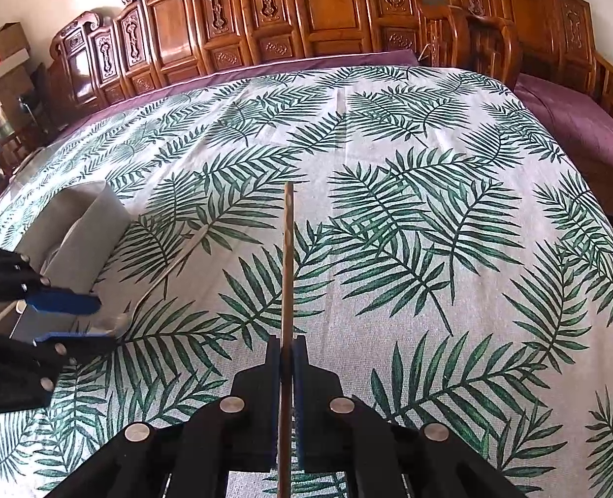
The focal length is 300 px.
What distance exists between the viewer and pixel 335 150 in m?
0.31

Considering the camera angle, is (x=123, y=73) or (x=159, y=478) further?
(x=123, y=73)

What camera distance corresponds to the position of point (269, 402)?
3.15 inches

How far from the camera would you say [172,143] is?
0.40m

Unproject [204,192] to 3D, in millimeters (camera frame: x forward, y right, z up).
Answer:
(297, -104, 59)

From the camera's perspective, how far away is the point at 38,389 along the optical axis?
91 millimetres

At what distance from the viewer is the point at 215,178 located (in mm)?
311

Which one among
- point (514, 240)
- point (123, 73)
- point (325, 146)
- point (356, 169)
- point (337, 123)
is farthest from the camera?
point (123, 73)

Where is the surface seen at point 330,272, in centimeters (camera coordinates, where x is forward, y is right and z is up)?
(21.0, 1.7, -1.6)

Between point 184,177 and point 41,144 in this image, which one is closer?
point 184,177

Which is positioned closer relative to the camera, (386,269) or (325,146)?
(386,269)

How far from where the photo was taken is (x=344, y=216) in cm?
24.3

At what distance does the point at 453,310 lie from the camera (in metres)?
0.17

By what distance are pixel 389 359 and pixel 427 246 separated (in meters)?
0.09

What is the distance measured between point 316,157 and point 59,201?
316 millimetres

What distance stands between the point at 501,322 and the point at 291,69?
101.2cm

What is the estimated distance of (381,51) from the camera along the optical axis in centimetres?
95.4

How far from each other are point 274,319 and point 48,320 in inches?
7.73

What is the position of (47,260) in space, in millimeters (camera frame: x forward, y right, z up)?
(266, -310, -7)

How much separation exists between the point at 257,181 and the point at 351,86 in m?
0.27

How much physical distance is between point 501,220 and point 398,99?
0.26 metres

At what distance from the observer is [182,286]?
0.22m

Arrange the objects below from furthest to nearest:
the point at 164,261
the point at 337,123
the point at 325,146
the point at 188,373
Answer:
the point at 337,123 → the point at 325,146 → the point at 164,261 → the point at 188,373
